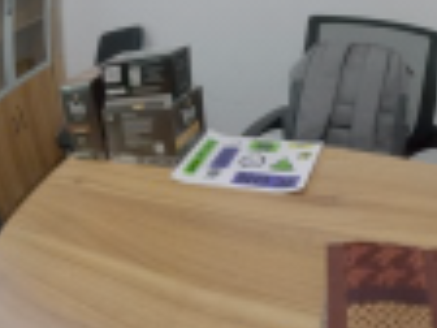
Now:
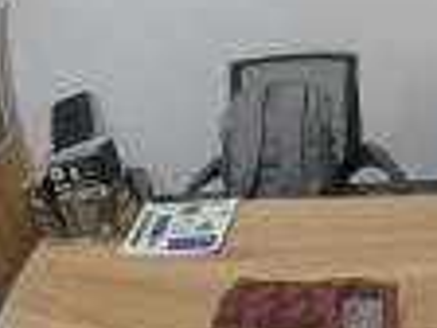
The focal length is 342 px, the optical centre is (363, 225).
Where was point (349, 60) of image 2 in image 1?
[434, 37]
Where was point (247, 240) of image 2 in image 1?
[335, 187]
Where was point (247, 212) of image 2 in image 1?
[333, 159]
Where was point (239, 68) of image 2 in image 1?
[319, 22]
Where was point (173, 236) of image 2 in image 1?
[241, 169]
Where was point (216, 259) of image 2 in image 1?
[296, 202]
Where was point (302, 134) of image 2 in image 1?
[380, 99]
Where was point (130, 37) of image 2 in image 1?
out of view
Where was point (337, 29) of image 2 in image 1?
[416, 8]
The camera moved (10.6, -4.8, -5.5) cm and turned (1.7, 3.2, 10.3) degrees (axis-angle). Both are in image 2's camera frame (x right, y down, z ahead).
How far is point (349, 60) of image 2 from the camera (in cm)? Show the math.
Match in image 1: (434, 37)
Lens distortion: too large to triangulate
Depth ~ 98.5 cm
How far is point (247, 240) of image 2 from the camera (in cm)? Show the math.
Match in image 1: (335, 187)
Lens distortion: too large to triangulate
Depth ~ 49.3 cm
